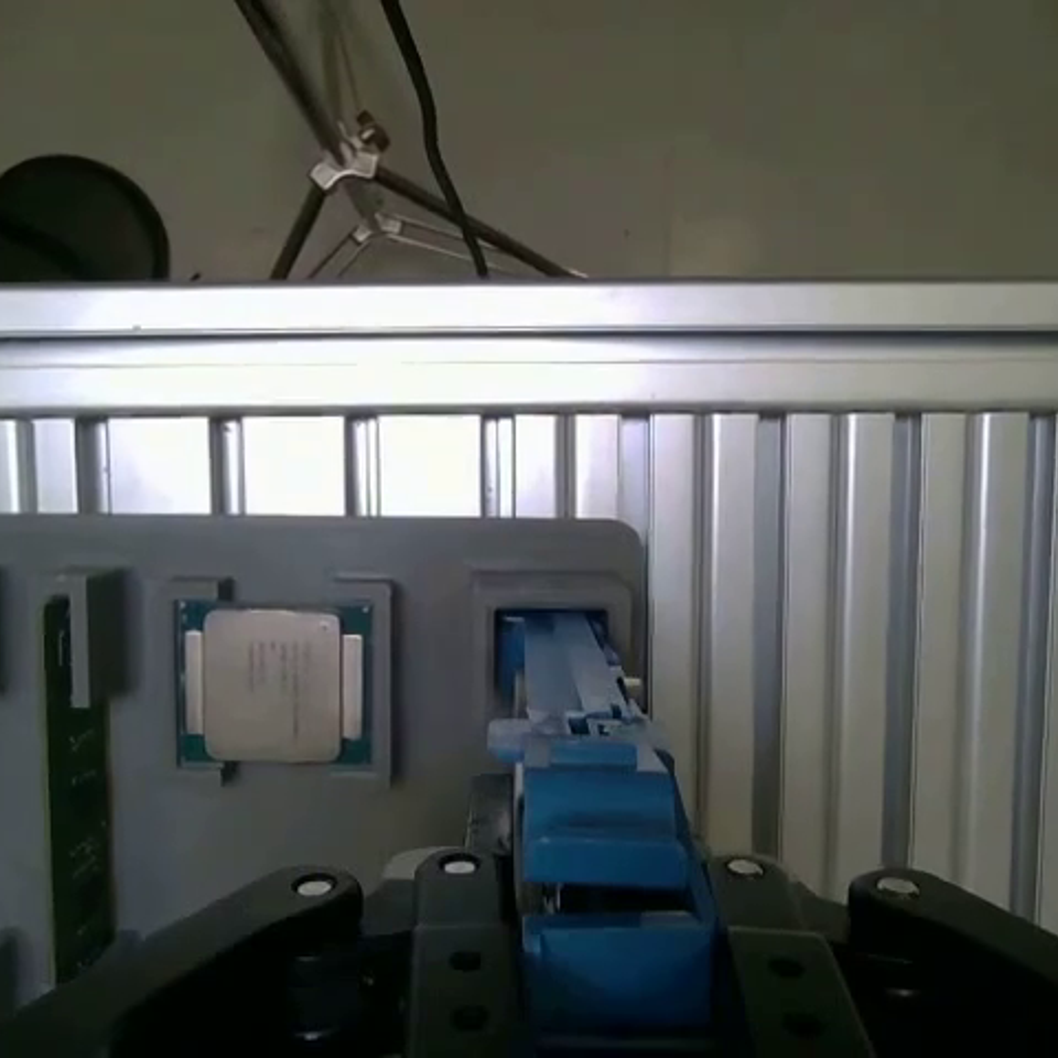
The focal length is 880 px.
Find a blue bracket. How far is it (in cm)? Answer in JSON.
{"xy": [622, 924], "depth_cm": 10.1}
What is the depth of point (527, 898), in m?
0.112
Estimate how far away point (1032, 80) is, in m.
1.048
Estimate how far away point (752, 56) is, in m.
1.043
